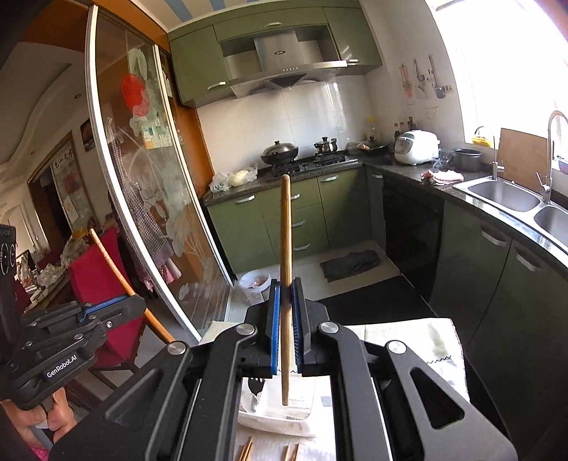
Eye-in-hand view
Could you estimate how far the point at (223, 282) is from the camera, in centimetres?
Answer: Approximately 172.2 centimetres
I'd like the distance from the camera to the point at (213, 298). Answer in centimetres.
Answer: Approximately 141.5 centimetres
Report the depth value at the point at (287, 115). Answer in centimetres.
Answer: Approximately 188.8 centimetres
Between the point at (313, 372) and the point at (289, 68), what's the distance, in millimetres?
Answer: Approximately 1828 millimetres
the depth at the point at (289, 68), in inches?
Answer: Approximately 52.4 inches
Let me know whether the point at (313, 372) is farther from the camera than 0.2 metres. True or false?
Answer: False
